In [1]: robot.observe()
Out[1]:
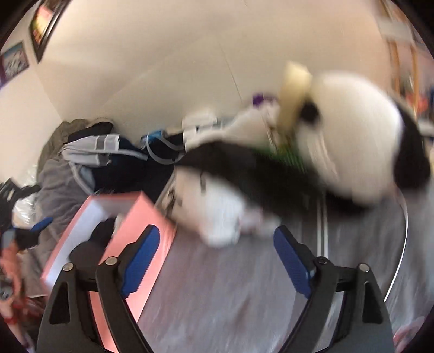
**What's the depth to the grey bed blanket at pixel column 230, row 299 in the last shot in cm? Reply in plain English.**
The grey bed blanket at pixel column 230, row 299 in the last shot sits 20.5 cm from the camera.

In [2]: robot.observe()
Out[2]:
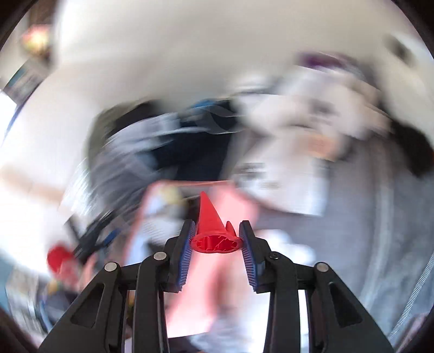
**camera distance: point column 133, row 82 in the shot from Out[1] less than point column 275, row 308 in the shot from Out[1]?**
no

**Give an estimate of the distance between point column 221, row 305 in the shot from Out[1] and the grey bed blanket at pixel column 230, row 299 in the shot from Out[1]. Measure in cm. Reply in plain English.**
The distance of point column 221, row 305 in the shot from Out[1] from the grey bed blanket at pixel column 230, row 299 in the shot from Out[1] is about 1.8 cm.

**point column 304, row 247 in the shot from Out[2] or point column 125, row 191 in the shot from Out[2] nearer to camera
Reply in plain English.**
In the depth comparison of point column 304, row 247 in the shot from Out[2] and point column 125, row 191 in the shot from Out[2], the closer one is point column 304, row 247 in the shot from Out[2].

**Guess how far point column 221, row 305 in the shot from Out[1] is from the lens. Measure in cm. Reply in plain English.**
The picture puts point column 221, row 305 in the shot from Out[1] at a depth of 20.1 cm.

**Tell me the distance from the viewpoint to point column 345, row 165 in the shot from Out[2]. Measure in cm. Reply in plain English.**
The camera is separated from point column 345, row 165 in the shot from Out[2] by 25.6 cm.

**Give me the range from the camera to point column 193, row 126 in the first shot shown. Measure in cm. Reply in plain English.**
Relative to the camera, point column 193, row 126 in the first shot shown sits at a depth of 67.5 cm.

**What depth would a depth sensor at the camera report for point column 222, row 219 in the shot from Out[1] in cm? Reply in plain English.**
Point column 222, row 219 in the shot from Out[1] is at a depth of 23.8 cm.

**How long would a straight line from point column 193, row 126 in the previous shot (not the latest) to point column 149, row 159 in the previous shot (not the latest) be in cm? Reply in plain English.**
A straight line from point column 193, row 126 in the previous shot (not the latest) to point column 149, row 159 in the previous shot (not the latest) would be 22.7 cm long.

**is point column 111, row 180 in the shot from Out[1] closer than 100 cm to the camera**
yes

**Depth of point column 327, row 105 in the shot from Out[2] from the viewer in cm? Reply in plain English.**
The distance between the lens and point column 327, row 105 in the shot from Out[2] is 30.8 cm.

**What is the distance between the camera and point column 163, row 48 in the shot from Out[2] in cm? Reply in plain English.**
Point column 163, row 48 in the shot from Out[2] appears at a camera distance of 57.0 cm.

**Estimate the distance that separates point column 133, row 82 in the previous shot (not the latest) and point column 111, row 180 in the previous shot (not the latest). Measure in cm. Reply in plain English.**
Point column 111, row 180 in the previous shot (not the latest) lies at a distance from point column 133, row 82 in the previous shot (not the latest) of about 48.8 cm.

